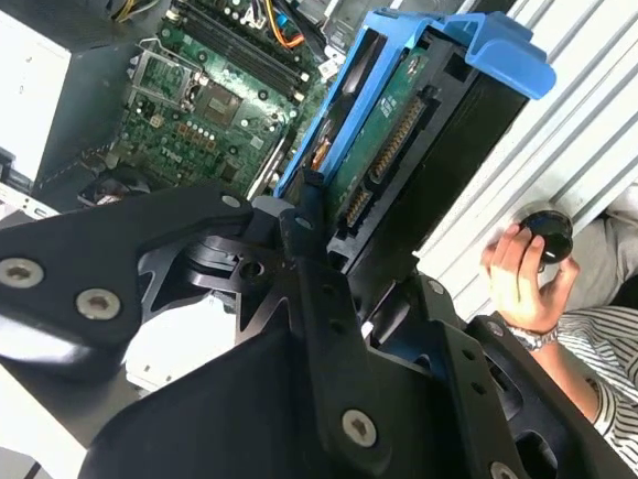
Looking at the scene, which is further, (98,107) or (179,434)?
(98,107)

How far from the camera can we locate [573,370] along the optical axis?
26.03 inches

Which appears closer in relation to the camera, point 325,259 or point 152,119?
point 325,259

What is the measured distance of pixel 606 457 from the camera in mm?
86

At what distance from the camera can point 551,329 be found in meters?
0.576

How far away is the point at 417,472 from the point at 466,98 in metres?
0.083

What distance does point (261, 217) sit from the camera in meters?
0.117

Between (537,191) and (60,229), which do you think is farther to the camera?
(537,191)

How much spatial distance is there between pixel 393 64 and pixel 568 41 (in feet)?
1.371

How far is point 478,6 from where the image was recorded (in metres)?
0.286

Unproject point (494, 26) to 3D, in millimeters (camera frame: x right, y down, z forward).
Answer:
(40, -49, 99)

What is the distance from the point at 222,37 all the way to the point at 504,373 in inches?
17.34

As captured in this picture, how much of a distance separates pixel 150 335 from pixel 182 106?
38.9 centimetres

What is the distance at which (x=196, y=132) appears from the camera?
1.652 feet

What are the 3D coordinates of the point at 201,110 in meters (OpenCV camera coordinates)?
(-0.133, -0.145, 0.491)

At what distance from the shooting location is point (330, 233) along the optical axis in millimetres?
130

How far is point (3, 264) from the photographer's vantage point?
0.213 feet

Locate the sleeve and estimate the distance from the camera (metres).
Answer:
(617, 378), 0.769 metres
